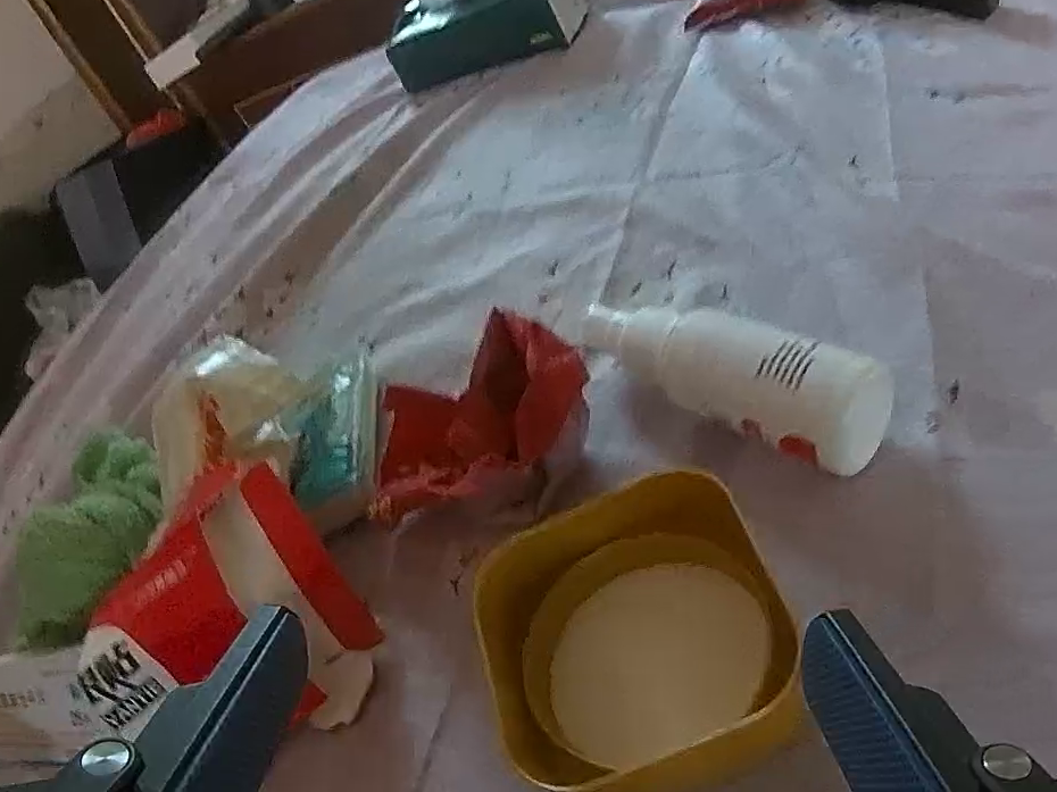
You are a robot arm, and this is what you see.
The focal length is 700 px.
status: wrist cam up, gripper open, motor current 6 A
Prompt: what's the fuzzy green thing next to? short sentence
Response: It's next to the red and white packaging on the left.

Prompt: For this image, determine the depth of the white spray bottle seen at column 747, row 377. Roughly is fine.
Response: 0.16 m.

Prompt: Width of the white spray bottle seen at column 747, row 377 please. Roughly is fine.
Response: 0.03 m.

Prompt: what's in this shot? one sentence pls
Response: A gripper is over a cloth-covered surface with a yellow container, a white bottle lying on its side, and a cluster of wrappers and packets.

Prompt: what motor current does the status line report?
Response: 6 A

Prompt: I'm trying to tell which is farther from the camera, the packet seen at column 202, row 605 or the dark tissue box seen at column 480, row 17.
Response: The dark tissue box.

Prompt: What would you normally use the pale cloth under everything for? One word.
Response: Covering

